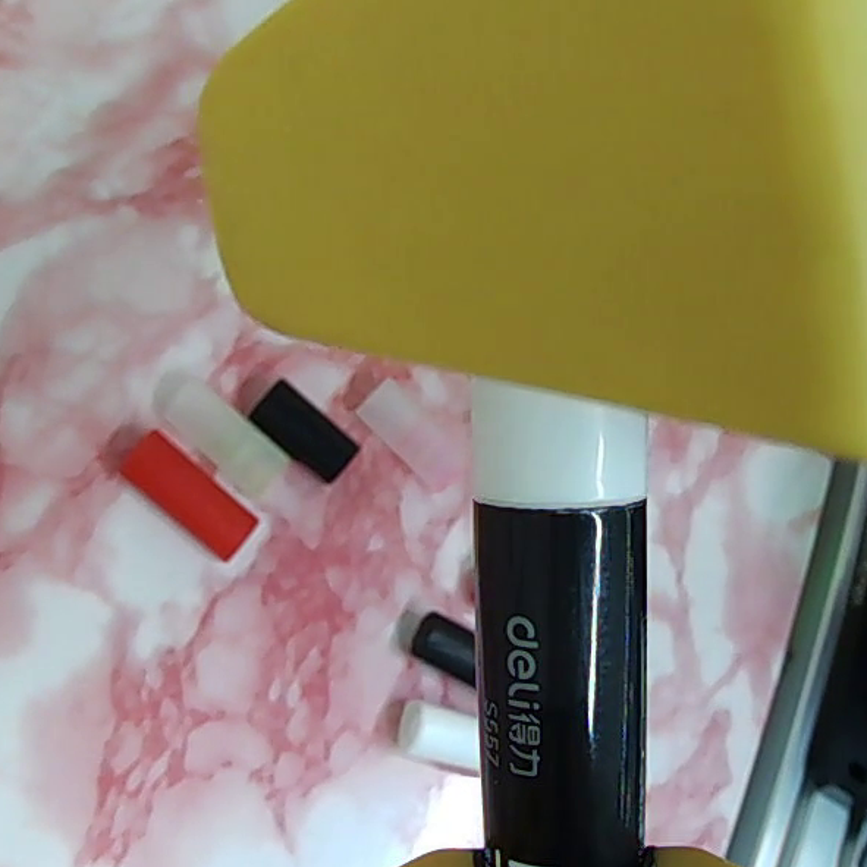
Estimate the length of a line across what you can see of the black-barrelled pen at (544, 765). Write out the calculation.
True size ≈ 1.4 cm
Edge pixels: (481, 766), (644, 765)
Apparent size = sqrt((644 - 481)^2 + (766 - 765)^2) = 163 px
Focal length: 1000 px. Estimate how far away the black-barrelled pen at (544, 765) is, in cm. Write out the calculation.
Depth = focal length * true size / apparent size = 1000 * 1.4 / 163 = 8.6 cm
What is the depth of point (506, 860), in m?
0.081
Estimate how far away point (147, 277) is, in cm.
27.3
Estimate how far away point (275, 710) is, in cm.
24.5
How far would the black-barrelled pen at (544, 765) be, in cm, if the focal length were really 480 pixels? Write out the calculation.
Depth = focal length * true size / apparent size = 480 * 1.4 / 163 = 4.1 cm
